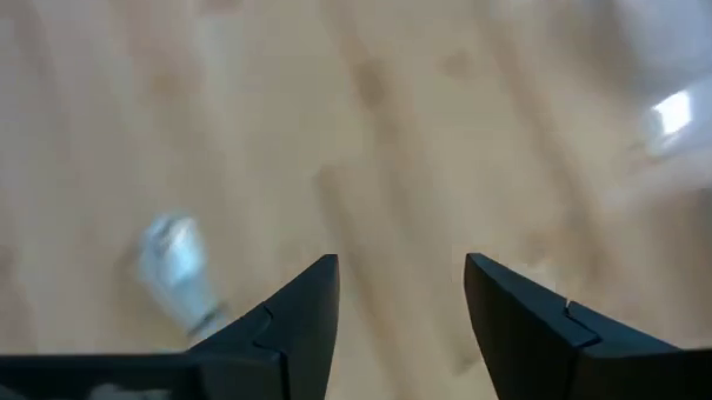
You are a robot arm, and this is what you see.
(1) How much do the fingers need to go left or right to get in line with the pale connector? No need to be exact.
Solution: Measured sideways from the fingers, the position of the pale connector is 5 inches to the left.
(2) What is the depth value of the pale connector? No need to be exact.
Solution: The image puts the pale connector at a depth of 9 inches.
